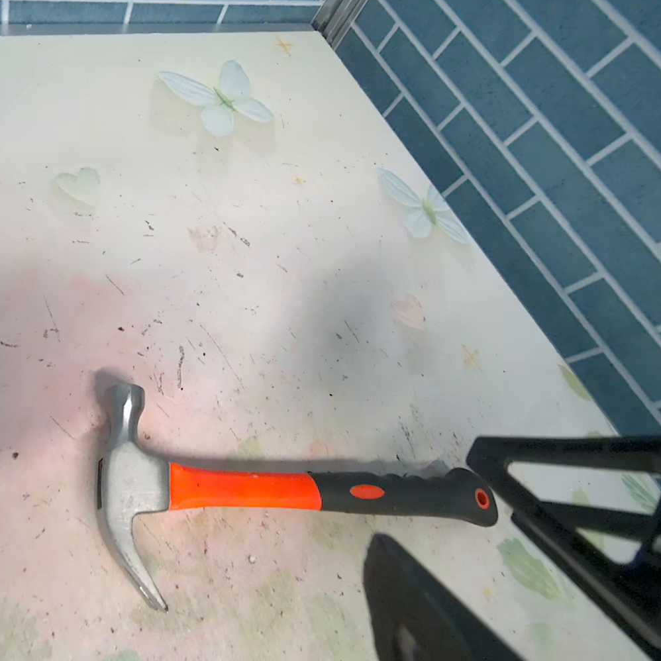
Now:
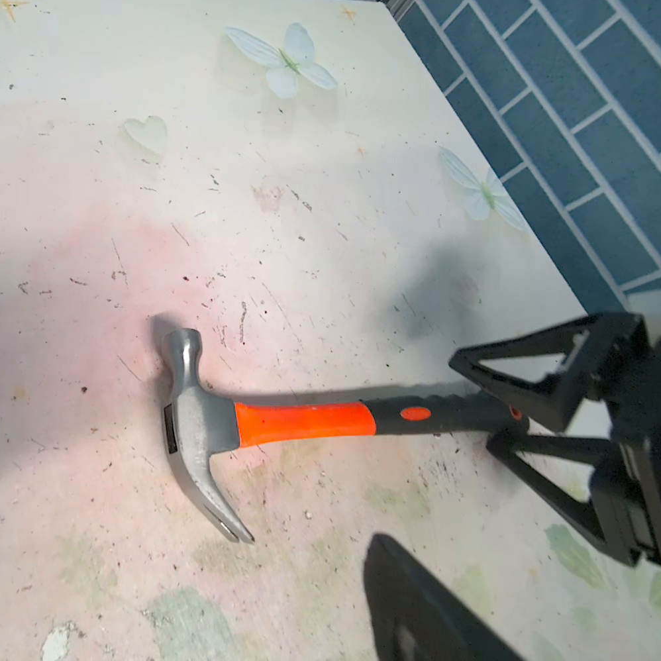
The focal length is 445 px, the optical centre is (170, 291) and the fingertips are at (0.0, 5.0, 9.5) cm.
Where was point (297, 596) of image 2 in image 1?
[241, 647]
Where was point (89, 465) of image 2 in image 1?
[20, 534]
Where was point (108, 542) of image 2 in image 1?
[42, 612]
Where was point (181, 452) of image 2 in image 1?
[106, 512]
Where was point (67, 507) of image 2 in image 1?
out of view
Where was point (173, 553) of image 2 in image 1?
[110, 616]
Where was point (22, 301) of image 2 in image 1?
out of view
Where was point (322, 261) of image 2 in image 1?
[262, 296]
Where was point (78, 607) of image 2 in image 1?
out of view
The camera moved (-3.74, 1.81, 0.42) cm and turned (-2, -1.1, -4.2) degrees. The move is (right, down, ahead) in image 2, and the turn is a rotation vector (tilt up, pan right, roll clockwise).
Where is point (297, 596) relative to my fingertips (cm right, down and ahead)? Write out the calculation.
Same point in image 1: (241, 647)
Lens distortion: small
With the camera's turn undone = (241, 647) rotated by (2, 1.1, 4.2) degrees = (223, 627)
Disparity in x = 223 - 297 = -74 px
Pixels from centre = 223 - 170 = 53 px
Depth = (focal length * move right - pixels from centre * move ahead) / disparity = (445 * (-3.74) - 53 * 0.42) / (-74) = (-1664.3 - 22.26) / (-74) = -1686.56 / (-74) = 22.8 cm
Right of the camera: about 6.5 cm
Down from the camera: about 14.7 cm
Offset = (right, down, depth) - fingertips = (6.5, 14.7, 22.8) - (0.0, 5.0, 9.5) = (6.5, 9.7, 13.3) cm
Between the fingers? no
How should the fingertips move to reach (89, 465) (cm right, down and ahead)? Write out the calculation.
Same point in image 1: (20, 534)
Lens distortion: small
With the camera's turn undone = (20, 534) rotated by (2, 1.1, 4.2) degrees = (16, 502)
Disparity in x = 16 - 89 = -73 px
Pixels from centre = 16 - 170 = -154 px
Depth = (focal length * move right - pixels from centre * move ahead) / disparity = (445 * (-3.74) - (-154) * 0.42) / (-73) = (-1664.3 - (-64.68)) / (-73) = -1599.62 / (-73) = 21.9 cm
Right of the camera: about -4.0 cm
Down from the camera: about 8.0 cm
Offset = (right, down, depth) - fingertips = (-4.0, 8.0, 21.9) - (0.0, 5.0, 9.5) = (-4.0, 3.0, 12.4) cm
Between the fingers? no
